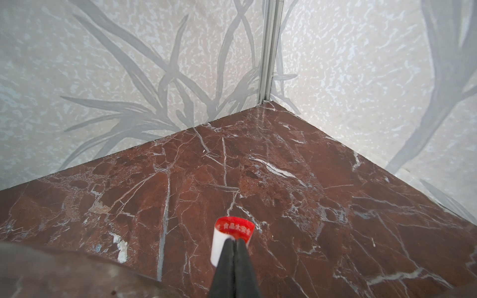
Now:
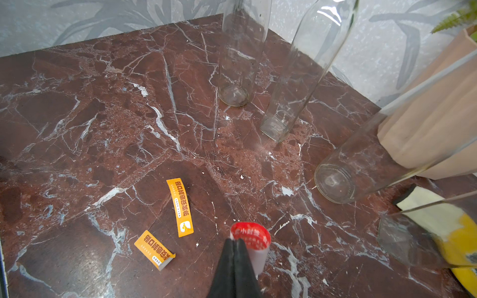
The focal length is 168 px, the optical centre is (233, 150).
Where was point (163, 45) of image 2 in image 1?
[173, 160]
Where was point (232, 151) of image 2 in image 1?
out of view
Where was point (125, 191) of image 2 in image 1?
out of view
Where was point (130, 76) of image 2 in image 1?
[116, 219]
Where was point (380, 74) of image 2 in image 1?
out of view
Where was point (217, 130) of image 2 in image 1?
out of view
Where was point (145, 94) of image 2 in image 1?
[123, 259]
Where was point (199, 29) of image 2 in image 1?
[220, 132]
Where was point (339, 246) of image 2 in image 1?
out of view
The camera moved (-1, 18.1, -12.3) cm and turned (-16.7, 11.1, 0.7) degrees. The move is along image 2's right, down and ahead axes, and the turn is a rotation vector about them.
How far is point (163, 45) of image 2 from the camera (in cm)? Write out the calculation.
Same point in image 1: (173, 160)
Lens distortion: small, but non-square pixels can throw off triangulation
Depth ≈ 44.1 cm
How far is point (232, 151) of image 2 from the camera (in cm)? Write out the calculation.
Same point in image 1: out of view, so can't triangulate
Depth ≈ 30.5 cm
